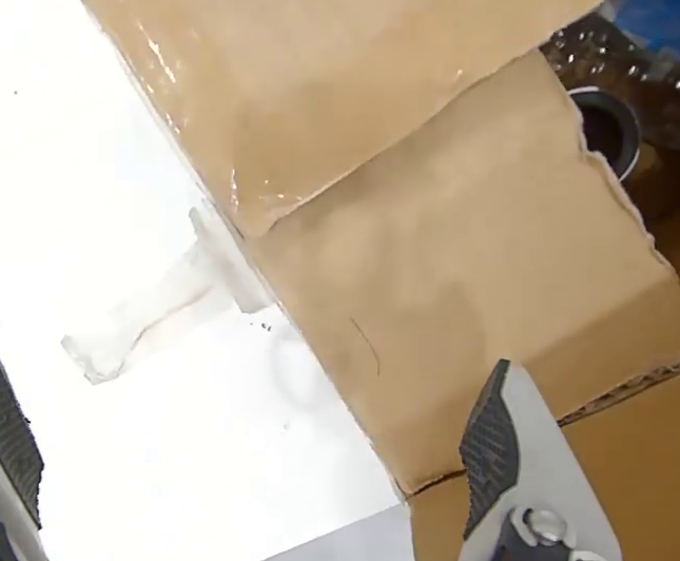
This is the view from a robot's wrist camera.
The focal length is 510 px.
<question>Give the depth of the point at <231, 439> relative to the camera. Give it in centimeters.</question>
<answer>36.8 cm</answer>
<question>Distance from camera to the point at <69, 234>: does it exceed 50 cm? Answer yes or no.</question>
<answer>no</answer>
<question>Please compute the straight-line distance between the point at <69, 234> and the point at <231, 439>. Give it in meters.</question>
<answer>0.200 m</answer>
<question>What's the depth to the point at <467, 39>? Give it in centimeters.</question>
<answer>18.0 cm</answer>
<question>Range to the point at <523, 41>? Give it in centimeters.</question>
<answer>18.0 cm</answer>
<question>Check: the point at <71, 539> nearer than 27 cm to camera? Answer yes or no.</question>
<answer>no</answer>
